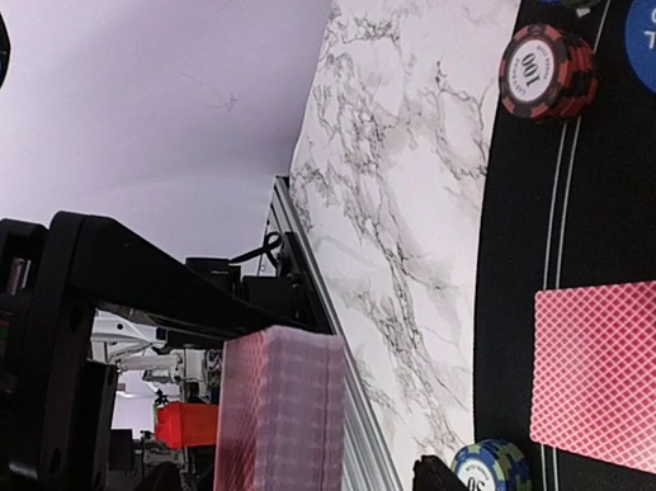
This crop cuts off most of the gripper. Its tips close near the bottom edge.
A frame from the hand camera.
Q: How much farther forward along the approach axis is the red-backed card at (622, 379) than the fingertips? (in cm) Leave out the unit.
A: 2.5
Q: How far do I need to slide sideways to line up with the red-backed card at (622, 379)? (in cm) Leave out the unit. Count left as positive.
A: -11.1
